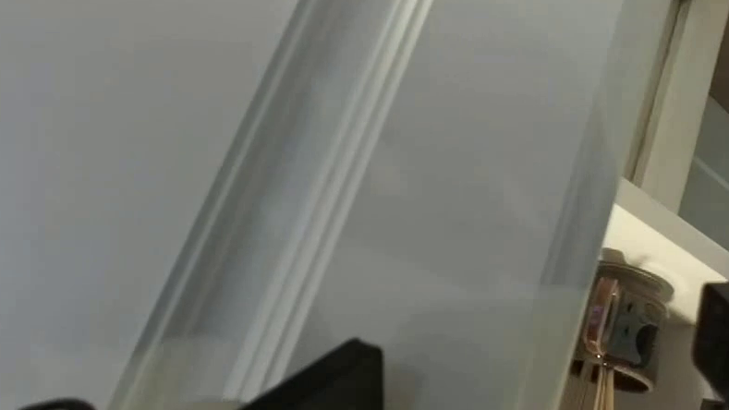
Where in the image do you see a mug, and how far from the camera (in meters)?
[625, 319], 0.469 meters

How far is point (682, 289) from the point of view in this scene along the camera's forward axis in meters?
0.490

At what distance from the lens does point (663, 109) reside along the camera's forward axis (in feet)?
2.836

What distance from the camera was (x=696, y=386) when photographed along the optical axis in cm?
49.8

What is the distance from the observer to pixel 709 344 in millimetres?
150

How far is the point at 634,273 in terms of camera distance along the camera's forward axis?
1.610 ft

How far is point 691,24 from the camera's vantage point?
89.7 centimetres

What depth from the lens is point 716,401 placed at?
1.571 feet

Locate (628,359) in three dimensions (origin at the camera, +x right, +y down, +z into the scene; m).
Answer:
(0.183, 0.107, 0.459)

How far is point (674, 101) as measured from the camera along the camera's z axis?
0.873 meters

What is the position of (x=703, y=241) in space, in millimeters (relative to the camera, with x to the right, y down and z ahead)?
(228, 25, 447)
